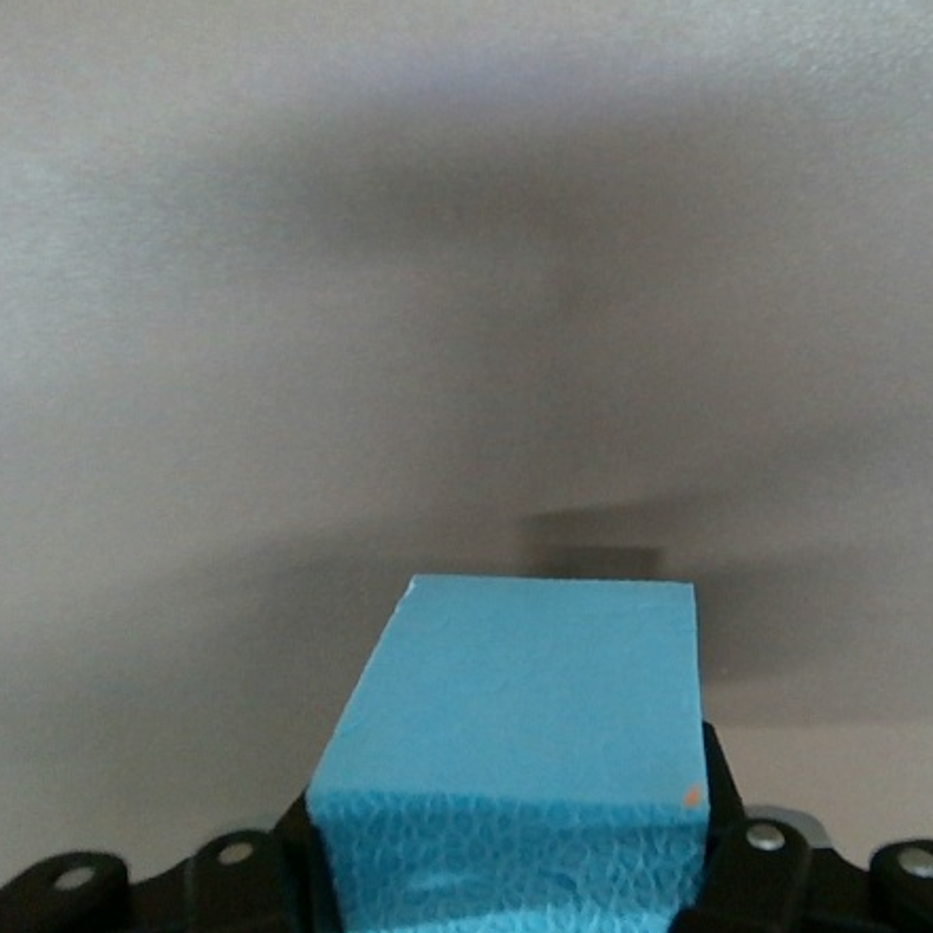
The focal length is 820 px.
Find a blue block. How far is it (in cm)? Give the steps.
Pixel: (507, 798)
Edge pixels: (319, 769), (705, 769)
Size in pixels = 705 - 319 = 386 px
Physical size ≈ 5.8 cm
Distance from the camera = focal length · physical size / size in pixels = 820 · 5.8 / 386 = 12.3 cm
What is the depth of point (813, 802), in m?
0.211
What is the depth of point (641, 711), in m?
0.134
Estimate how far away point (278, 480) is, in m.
0.189
